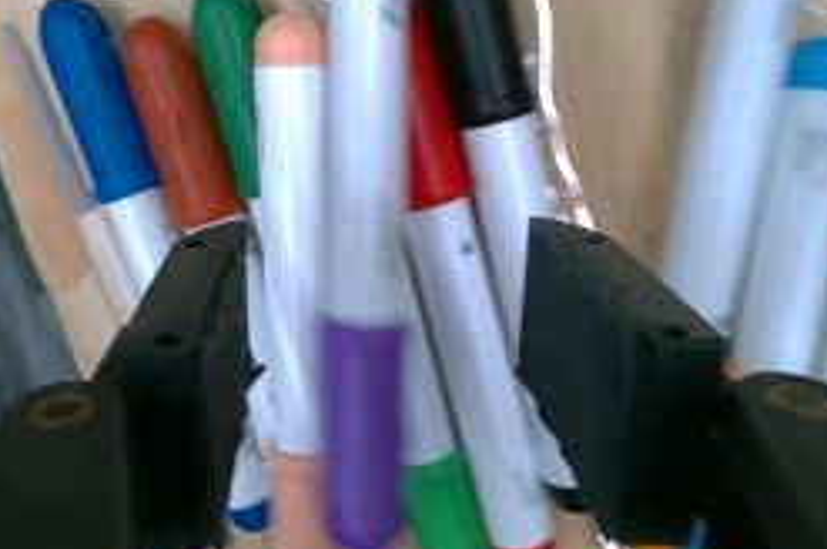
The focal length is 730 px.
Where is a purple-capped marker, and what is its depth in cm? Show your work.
Pixel: (366, 266)
Endpoints: (330, 195), (404, 196)
Apparent size = √((404 − 330)² + (196 − 195)²) = 74 px
True size ≈ 1.3 cm
Distance = focal length × true size / apparent size = 730 × 1.3 / 74 = 12.8 cm
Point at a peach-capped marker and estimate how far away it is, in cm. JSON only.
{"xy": [289, 98], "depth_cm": 14.2}
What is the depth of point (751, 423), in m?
0.06
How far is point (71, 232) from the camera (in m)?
0.19
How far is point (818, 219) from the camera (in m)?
0.13
